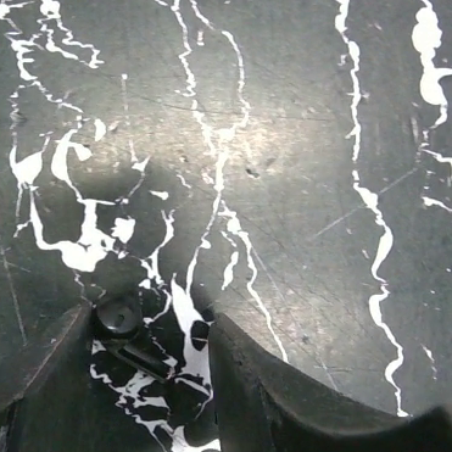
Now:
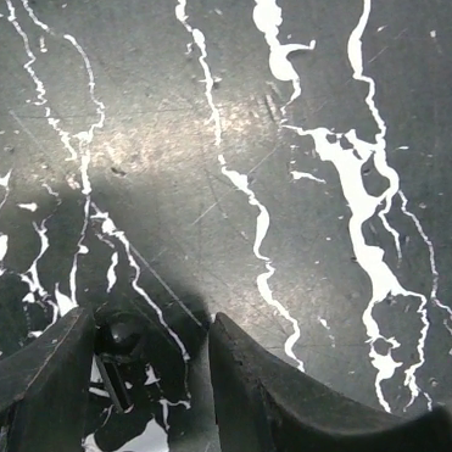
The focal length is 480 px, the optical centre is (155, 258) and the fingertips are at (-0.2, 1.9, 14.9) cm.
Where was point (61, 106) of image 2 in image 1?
[208, 101]
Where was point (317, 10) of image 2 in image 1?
out of view
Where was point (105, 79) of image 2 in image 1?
[255, 80]
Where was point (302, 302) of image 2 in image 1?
[411, 330]
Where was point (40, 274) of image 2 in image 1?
[160, 262]
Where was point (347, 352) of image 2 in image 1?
[447, 387]
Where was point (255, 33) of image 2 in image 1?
[411, 52]
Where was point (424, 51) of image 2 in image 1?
out of view
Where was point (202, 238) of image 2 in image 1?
[323, 250]
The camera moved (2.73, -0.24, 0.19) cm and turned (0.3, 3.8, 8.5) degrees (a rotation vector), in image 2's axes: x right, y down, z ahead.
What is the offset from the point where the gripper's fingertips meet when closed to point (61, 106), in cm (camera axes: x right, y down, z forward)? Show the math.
In image 1: (208, 101)
Lens distortion: small
With the camera's turn undone = (208, 101) rotated by (-0.3, -3.8, -8.5) degrees = (153, 101)
Shift in x = 153 - 61 = 92 px
Pixels from centre = 153 - 155 = -2 px
Depth = (focal length · move right - pixels from centre · move ahead) / shift = (480 · 2.73 - (-2) · 0.19) / 92 = (1310.4 - (-0.38)) / 92 = 1310.78 / 92 = 14.2 cm
Right of the camera = (x - centre x) · depth / focal length = (61 - 155) · 14.2 / 480 = -2.8 cm
Down from the camera = (y - centre y) · depth / focal length = (106 - 258) · 14.2 / 480 = -4.5 cm
From the fingertips = (right, down, depth) - fingertips = (-2.8, -4.5, 14.2) - (-0.2, 1.9, 14.9) = (-2.6, -6.4, -0.7) cm
Between the fingers? no
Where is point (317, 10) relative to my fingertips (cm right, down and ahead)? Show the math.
In image 1: out of view, so can't triangulate
Depth by eye ≈ 14.9 cm
Right of the camera = (x - centre x) · depth / focal length = (317 - 155) · 14.9 / 480 = 5.0 cm
Down from the camera = (y - centre y) · depth / focal length = (10 - 258) · 14.9 / 480 = -7.7 cm
From the fingertips = (right, down, depth) - fingertips = (5.0, -7.7, 14.9) - (-0.2, 1.9, 14.9) = (5.2, -9.6, 0.0) cm
Between the fingers? no
